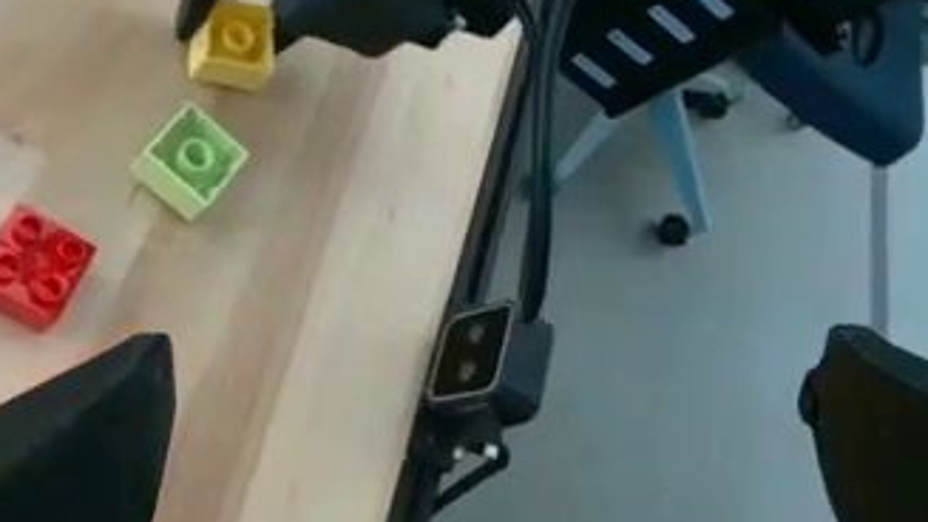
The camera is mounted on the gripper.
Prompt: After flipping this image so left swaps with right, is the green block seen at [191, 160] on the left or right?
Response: right

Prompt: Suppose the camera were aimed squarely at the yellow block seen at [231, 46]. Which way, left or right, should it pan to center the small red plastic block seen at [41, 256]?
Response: left

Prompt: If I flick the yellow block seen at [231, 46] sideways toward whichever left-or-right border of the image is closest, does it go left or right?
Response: left

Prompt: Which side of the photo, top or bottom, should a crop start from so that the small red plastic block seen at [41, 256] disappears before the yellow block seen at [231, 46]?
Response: bottom

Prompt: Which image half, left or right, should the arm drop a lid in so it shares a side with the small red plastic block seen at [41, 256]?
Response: left

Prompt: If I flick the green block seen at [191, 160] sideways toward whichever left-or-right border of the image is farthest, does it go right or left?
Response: right

